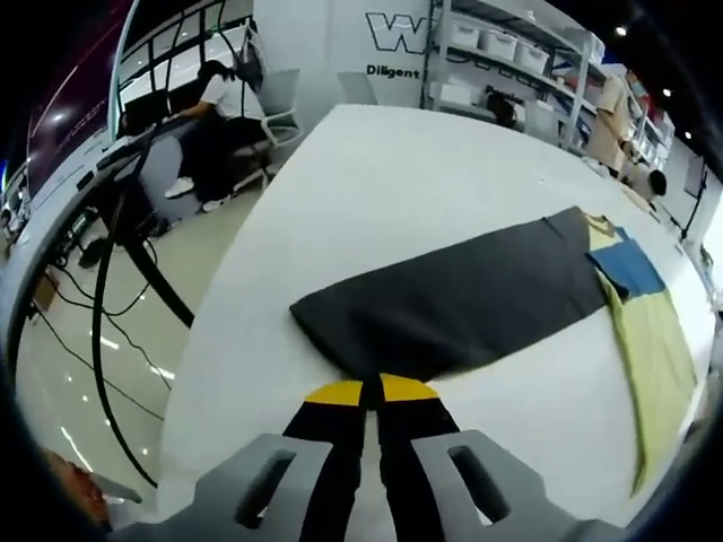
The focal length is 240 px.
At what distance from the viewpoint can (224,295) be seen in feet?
0.585

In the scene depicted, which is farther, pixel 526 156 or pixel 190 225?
pixel 190 225

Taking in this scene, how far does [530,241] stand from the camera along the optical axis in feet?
0.784

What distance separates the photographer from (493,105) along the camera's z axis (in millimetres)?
1563

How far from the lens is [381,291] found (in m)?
0.183

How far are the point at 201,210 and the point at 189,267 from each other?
0.624 m

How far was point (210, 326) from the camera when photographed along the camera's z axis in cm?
15.7

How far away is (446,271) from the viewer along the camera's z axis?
0.201 metres

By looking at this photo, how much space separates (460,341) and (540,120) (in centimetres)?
232.1

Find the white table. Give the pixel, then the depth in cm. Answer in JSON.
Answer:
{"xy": [373, 181], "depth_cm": 31.4}

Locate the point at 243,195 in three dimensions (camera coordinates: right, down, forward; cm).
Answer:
(-108.8, -66.3, 183.2)

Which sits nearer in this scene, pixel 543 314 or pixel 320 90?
pixel 543 314

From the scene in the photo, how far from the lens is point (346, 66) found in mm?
1664

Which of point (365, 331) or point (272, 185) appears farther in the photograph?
point (272, 185)

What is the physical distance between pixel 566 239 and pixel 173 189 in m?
1.953

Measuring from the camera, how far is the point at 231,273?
7.69 inches

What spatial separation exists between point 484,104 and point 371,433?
8.661 feet

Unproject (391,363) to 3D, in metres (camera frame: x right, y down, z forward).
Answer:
(0.015, 0.058, 0.144)
